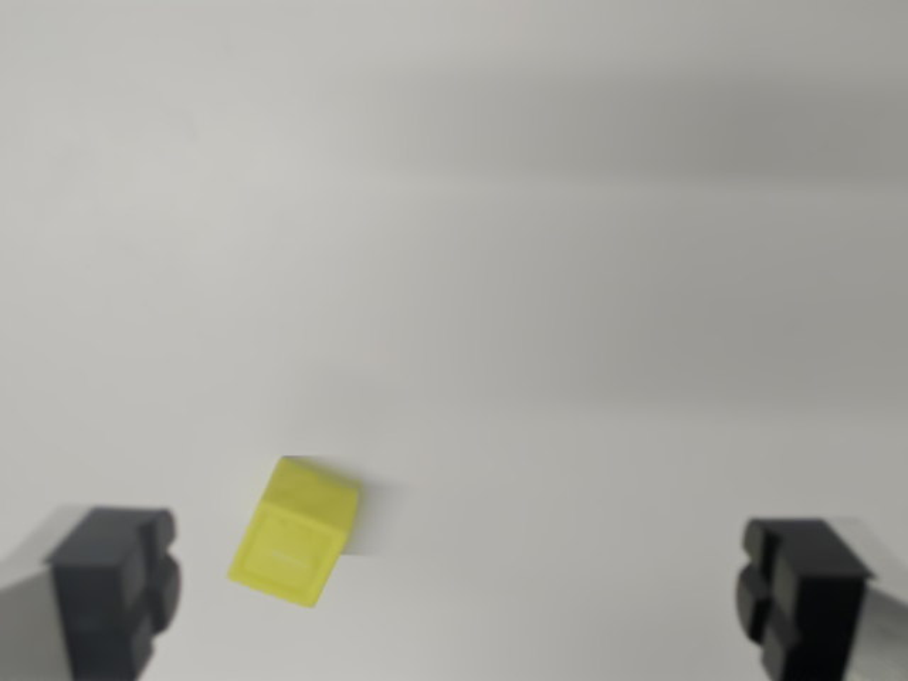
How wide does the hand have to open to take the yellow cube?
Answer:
about 5.6 cm
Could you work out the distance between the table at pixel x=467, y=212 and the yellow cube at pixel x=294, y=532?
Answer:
about 20.8 cm
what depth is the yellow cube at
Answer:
about 41.2 cm
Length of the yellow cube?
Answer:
about 8.1 cm
